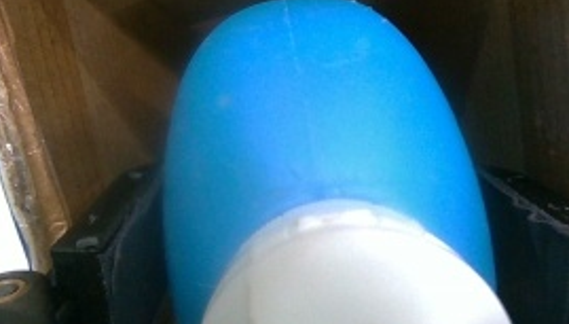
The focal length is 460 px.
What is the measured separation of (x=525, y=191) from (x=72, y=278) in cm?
7.4

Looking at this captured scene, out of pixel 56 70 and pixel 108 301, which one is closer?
pixel 108 301

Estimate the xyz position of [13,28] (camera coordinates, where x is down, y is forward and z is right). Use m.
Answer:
(-0.022, 0.076, -0.046)

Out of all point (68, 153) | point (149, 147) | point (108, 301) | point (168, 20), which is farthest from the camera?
point (168, 20)

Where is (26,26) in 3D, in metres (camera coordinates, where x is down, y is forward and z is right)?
(-0.024, 0.080, -0.046)

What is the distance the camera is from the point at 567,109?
8.1 centimetres

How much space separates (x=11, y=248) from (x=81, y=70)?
0.217 meters

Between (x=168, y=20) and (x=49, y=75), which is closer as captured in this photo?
(x=49, y=75)

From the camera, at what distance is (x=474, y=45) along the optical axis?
0.368 ft

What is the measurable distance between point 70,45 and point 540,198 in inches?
3.69

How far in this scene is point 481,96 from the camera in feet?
0.372

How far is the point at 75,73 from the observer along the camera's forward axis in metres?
0.094

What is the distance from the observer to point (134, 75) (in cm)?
12.6

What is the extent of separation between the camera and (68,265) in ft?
0.208

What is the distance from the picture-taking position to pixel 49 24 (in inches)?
3.43

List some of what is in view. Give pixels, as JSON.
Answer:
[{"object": "blue bottle", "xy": [324, 130]}]

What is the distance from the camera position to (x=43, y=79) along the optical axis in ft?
0.269

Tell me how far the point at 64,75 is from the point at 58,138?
0.049 ft
